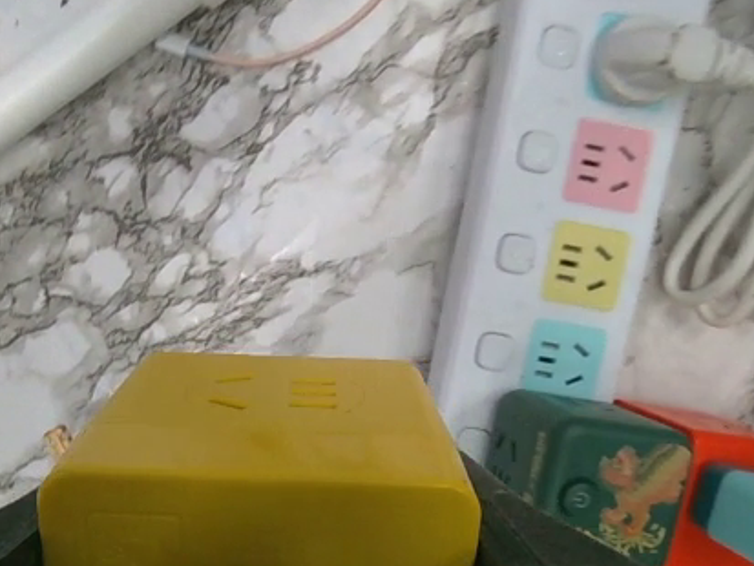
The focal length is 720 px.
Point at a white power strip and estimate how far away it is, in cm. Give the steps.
Position in the image: (568, 179)
Opposite edges: (475, 164), (658, 206)
Size in pixels = √((658 − 475)² + (206 − 164)²) = 188 px
Actual size ≈ 8.0 cm
Depth = focal length × actual size ÷ size in pixels = 720 × 8.0 ÷ 188 = 30.6 cm
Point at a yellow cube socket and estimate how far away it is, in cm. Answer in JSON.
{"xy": [260, 519], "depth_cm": 9.1}
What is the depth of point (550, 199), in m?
0.296
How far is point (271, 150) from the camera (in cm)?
33.0
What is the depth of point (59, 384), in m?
0.349
